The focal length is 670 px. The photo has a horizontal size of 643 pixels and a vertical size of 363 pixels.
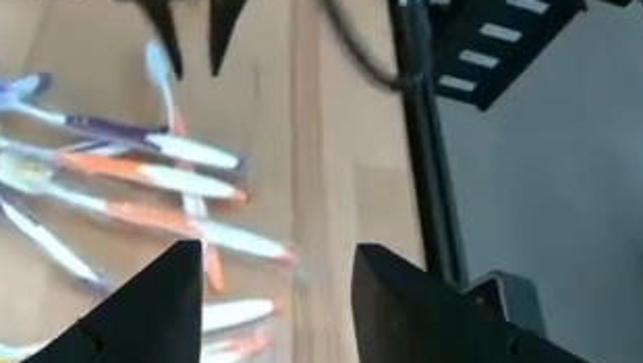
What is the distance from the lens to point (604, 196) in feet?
6.290

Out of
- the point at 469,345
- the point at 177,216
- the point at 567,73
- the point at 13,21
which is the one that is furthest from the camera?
the point at 567,73

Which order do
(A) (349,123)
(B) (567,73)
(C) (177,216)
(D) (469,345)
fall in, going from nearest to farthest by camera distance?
(D) (469,345), (C) (177,216), (A) (349,123), (B) (567,73)

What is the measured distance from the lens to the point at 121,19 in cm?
47.3

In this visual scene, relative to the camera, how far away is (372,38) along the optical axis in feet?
1.897

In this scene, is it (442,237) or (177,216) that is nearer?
(177,216)

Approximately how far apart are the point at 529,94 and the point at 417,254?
1.700 meters

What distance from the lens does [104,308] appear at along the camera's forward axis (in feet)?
0.252

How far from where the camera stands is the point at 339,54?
549 mm

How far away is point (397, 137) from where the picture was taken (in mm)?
521

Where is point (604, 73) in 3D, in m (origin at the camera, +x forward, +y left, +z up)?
(2.277, -0.882, 0.346)

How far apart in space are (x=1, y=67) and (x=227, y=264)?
0.196 meters

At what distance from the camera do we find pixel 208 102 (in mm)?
463

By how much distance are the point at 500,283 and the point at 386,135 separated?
15.6 cm

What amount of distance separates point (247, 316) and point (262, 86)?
18.6 centimetres

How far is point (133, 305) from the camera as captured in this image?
0.078 metres

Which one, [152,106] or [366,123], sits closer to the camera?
[152,106]

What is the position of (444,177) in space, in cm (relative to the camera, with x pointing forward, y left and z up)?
(51.1, -8.7, 0.4)

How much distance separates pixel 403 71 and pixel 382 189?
0.433ft

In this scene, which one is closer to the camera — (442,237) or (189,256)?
(189,256)

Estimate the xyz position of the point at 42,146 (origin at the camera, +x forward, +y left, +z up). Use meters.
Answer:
(0.376, 0.165, 0.021)

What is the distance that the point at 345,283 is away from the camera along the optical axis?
0.427 metres

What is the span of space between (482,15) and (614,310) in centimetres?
116.2
